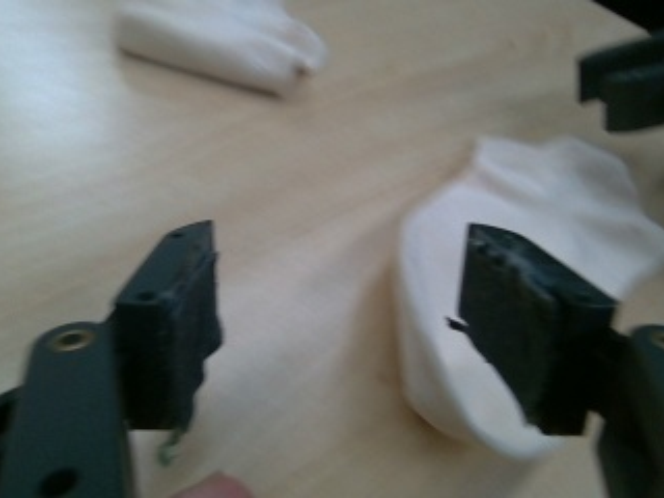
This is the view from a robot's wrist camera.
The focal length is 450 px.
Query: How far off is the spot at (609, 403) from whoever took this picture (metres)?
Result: 0.072 m
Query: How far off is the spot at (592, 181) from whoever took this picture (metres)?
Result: 0.234 m
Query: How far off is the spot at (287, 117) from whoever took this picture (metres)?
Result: 0.209 m
